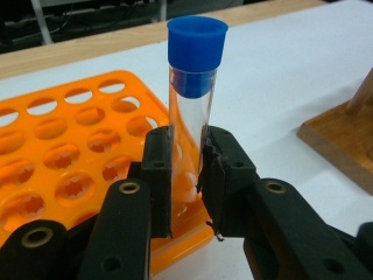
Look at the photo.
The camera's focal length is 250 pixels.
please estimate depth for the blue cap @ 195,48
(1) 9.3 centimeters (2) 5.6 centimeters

2

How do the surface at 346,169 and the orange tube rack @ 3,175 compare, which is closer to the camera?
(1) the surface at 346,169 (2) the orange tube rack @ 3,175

2

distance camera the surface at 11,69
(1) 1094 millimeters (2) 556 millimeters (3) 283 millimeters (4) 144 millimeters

3

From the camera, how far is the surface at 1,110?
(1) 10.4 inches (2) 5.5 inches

2

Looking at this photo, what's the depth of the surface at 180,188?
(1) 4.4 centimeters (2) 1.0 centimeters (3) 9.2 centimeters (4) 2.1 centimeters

3

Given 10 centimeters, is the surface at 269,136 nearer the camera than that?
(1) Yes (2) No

2

